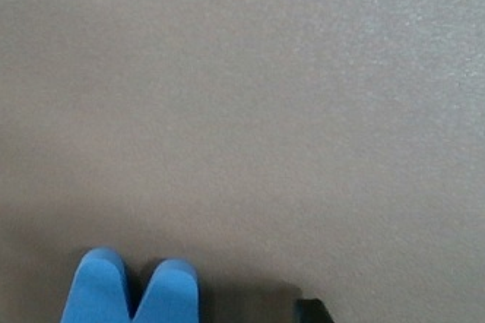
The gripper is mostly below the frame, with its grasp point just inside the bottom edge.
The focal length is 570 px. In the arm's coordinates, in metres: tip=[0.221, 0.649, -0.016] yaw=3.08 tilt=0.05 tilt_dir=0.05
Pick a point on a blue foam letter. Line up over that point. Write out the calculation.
Blue foam letter: at (98, 312)
Spot straight below the gripper: (128, 309)
Gap right in the image: about -0.006 m
Gap up in the image: about 0.009 m
Image right, in the arm's axes = (cos(yaw), sin(yaw)) = (cos(3.08), sin(3.08)) = (-0.998, 0.062)
Image up, in the arm's axes = (-sin(yaw), cos(yaw)) = (-0.062, -0.998)
Move = gap right * image right + gap up * image up = -0.006 * (-0.998, 0.062) + 0.009 * (-0.062, -0.998) = (0.005, -0.009) m
Target = tip + move = (0.221, 0.649) + (0.005, -0.009) = (0.226, 0.640) m
Length of the move = sqrt(0.005^2 + (-0.009)^2) = 0.010 m
Already lined up (within 0.02 m)? 0.010 < 0.02, so yes
